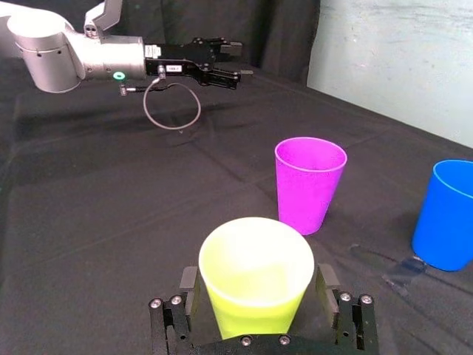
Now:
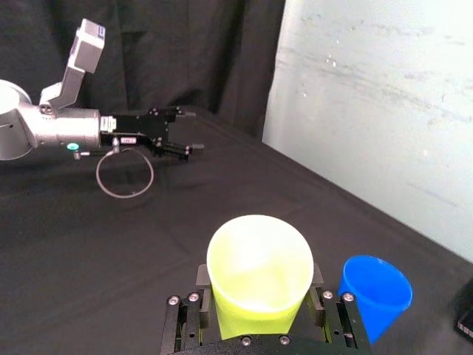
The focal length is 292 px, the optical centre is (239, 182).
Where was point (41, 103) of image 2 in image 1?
[86, 24]
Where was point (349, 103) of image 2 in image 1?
[409, 39]
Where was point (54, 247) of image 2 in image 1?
[107, 176]
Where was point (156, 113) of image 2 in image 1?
[200, 42]
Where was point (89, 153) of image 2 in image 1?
[135, 89]
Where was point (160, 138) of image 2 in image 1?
[206, 64]
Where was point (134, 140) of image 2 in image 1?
[179, 68]
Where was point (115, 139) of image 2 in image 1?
[161, 66]
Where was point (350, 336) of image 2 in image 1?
on the gripper
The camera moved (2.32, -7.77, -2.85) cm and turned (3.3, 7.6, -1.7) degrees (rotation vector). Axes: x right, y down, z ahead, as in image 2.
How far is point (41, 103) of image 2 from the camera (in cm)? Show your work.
Same point in image 1: (86, 24)
Lens distortion: small
Without the rotation = (86, 24) rotated by (-3.3, -7.6, 1.7) degrees = (43, 28)
Disparity in y = 28 - 103 = -75 px
Pixels from centre = 28 - 182 = -154 px
Depth = (focal length * move down - pixels from centre * move ahead) / disparity = (292 * (-7.77) - (-154) * (-2.85)) / (-75) = (-2268.84 - 438.9) / (-75) = -2707.74 / (-75) = 36.1 cm
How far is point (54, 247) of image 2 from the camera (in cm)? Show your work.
Same point in image 1: (107, 176)
Lens distortion: small
Without the rotation = (107, 176) rotated by (-3.3, -7.6, 1.7) degrees = (57, 188)
Disparity in y = 188 - 247 = -59 px
Pixels from centre = 188 - 182 = 6 px
Depth = (focal length * move down - pixels from centre * move ahead) / disparity = (292 * (-7.77) - 6 * (-2.85)) / (-59) = (-2268.84 - (-17.1)) / (-59) = -2251.74 / (-59) = 38.2 cm
